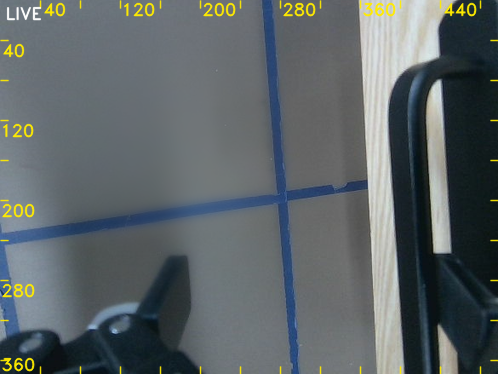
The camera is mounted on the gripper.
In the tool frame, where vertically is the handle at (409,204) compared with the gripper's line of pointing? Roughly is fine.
Up: 1 inch.

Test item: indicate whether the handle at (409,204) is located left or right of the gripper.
Right.

